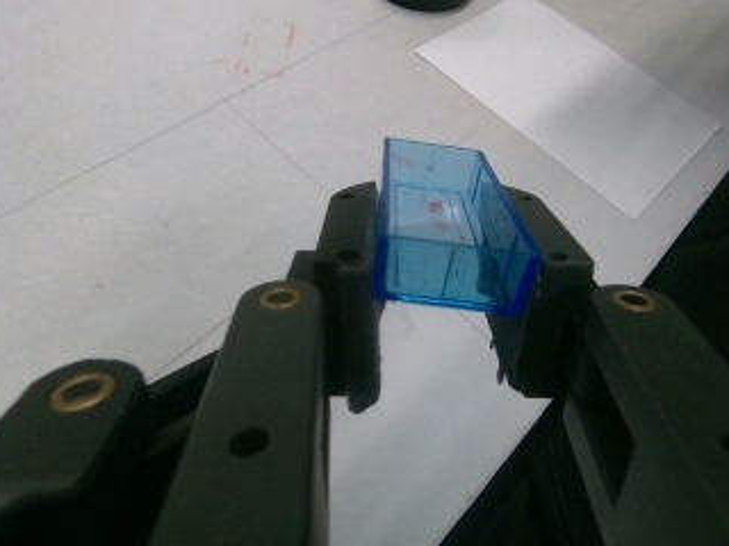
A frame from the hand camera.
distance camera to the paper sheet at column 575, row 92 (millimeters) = 268
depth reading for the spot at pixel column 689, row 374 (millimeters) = 60
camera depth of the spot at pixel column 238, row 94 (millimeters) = 242
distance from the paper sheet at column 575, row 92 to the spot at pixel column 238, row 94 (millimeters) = 182
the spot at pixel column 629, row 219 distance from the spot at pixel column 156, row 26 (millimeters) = 258
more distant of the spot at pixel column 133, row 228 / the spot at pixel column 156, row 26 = spot at pixel column 156, row 26
